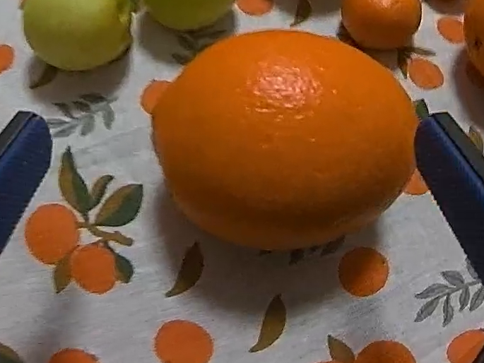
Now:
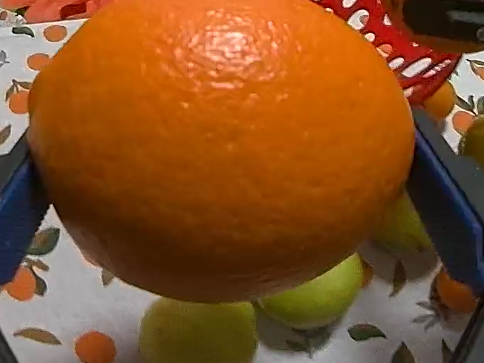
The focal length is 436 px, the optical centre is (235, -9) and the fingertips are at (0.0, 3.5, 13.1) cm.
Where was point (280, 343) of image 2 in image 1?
[167, 57]
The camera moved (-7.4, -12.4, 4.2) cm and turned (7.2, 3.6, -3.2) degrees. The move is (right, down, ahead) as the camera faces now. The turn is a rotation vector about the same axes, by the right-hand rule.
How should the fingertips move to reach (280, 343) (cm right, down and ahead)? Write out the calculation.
Same point in image 1: (167, 57)
Lens distortion: too large to triangulate
Estimated depth ≈ 16.7 cm
Right of the camera ≈ 2.3 cm
Down from the camera ≈ 18.0 cm
From the fingertips = (right, down, depth) − fingertips = (2.3, 18.0, 16.7) − (0.0, 3.5, 13.1) = (2.3, 14.5, 3.6) cm
Between the fingers? no
